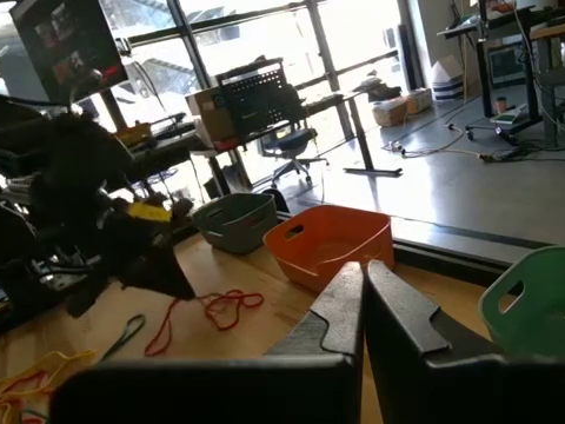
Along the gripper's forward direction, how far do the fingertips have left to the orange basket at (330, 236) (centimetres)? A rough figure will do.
38
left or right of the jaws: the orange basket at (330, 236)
left
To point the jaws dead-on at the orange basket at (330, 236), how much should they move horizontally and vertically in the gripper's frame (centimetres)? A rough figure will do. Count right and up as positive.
-1, -16
